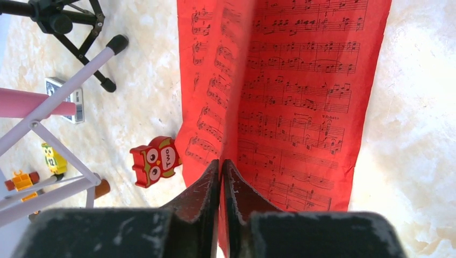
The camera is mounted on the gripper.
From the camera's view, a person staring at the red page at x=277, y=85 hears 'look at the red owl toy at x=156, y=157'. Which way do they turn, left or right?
Left
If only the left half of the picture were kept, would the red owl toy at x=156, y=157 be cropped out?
No
